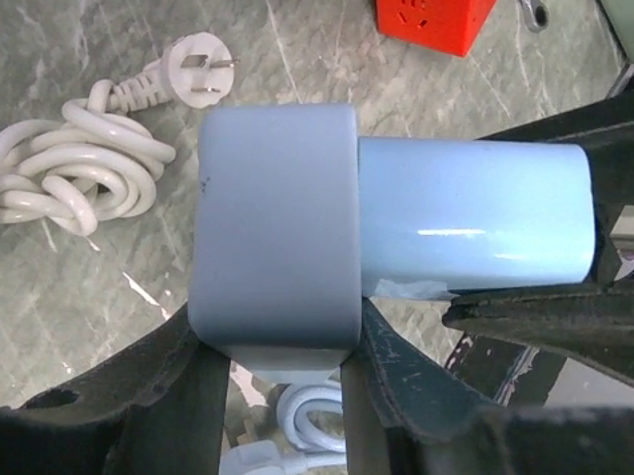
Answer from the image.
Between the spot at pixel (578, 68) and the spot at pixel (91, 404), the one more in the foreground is the spot at pixel (91, 404).
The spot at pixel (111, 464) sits 2.5in from the camera.
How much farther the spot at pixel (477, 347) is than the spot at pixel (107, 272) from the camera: 6.1in.
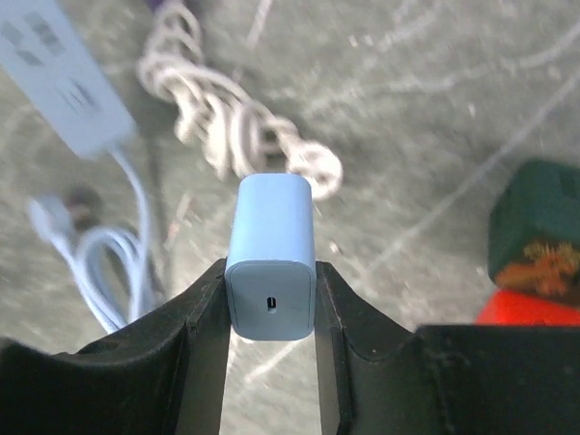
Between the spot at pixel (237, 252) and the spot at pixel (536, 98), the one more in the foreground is the spot at pixel (237, 252).
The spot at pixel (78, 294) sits 13.4in from the camera.
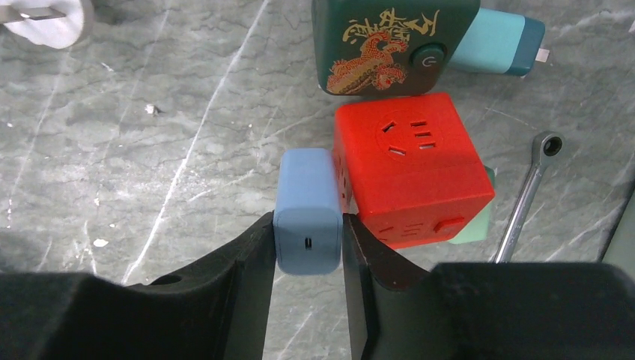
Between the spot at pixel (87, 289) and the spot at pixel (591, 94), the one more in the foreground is the spot at pixel (87, 289).
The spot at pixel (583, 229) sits 9.9in from the camera.
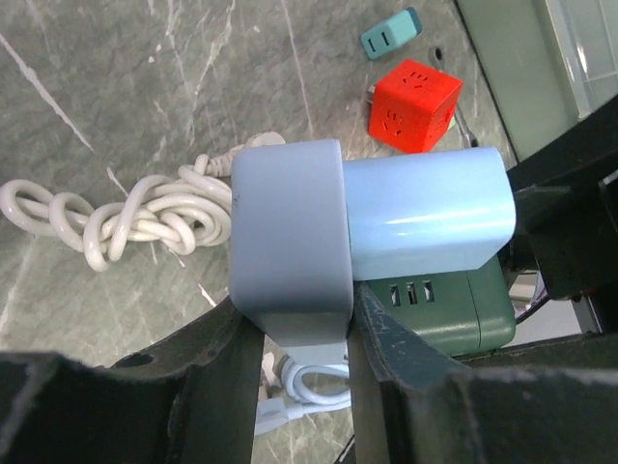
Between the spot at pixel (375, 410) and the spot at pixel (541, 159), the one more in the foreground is the spot at pixel (375, 410).
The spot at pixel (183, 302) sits 11.8in from the camera.
